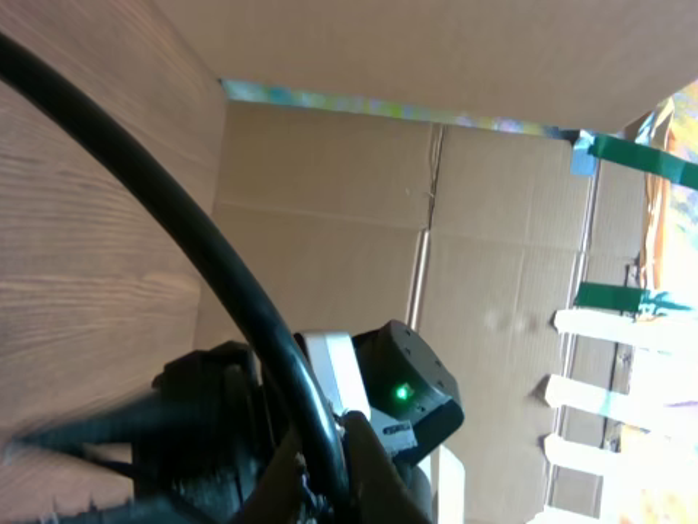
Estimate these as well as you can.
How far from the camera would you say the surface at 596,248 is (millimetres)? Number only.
921
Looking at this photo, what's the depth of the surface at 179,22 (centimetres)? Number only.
68.4
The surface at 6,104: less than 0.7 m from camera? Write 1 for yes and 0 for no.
1
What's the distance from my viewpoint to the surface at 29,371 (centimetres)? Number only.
49.3
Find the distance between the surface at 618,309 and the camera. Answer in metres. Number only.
0.918
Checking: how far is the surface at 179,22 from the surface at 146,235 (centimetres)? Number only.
31.6
